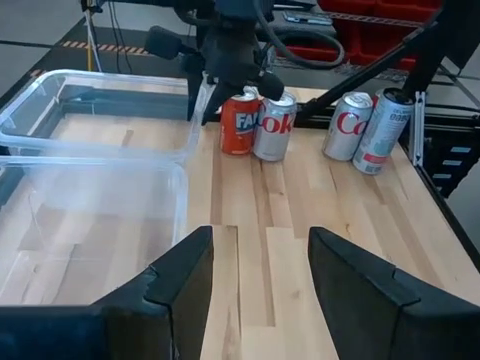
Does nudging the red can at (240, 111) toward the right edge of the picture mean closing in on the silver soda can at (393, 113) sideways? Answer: yes
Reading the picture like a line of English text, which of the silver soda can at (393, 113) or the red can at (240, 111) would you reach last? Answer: the silver soda can
